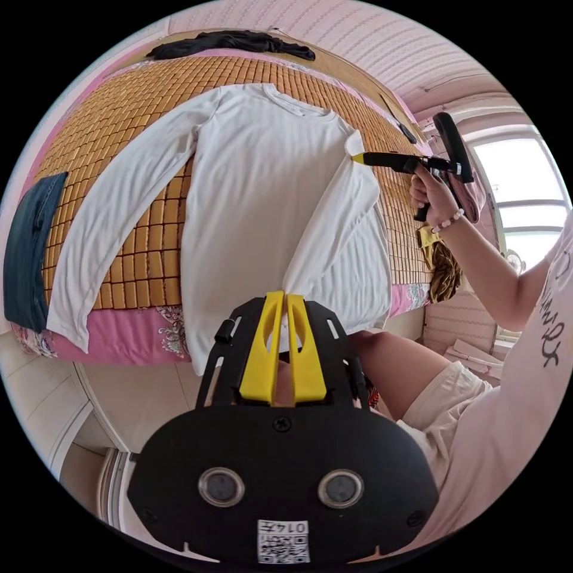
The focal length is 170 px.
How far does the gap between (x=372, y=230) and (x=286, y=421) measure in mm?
437

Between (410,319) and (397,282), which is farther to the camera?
(410,319)

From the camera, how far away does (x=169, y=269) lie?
0.680 ft

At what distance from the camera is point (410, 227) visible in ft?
1.55

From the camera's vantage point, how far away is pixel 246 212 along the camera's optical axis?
248 mm

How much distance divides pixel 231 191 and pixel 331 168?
0.24 meters

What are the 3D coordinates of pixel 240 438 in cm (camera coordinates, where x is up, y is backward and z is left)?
(-4.7, -4.0, 1.6)

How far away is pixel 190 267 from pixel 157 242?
6.6cm

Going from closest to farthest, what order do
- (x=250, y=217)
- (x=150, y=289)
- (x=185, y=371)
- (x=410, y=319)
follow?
(x=150, y=289)
(x=250, y=217)
(x=185, y=371)
(x=410, y=319)

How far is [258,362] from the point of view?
72 mm

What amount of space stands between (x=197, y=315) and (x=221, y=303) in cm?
4.0

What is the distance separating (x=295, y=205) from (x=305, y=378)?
0.957 feet

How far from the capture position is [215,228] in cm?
23.0

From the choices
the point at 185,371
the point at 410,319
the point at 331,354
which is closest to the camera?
the point at 331,354

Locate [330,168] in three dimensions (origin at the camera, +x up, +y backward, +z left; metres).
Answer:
(0.290, -0.321, -0.099)

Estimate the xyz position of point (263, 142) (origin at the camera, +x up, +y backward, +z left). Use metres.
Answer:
(0.295, -0.249, 0.049)

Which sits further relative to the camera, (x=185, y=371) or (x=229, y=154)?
(x=185, y=371)

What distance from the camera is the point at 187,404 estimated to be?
2.182 feet

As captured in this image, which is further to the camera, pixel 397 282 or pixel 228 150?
pixel 397 282

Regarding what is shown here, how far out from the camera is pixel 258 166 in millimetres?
248

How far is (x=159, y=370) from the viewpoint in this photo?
0.61 m

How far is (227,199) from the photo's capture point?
0.763 feet

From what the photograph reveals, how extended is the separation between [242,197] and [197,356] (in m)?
0.26
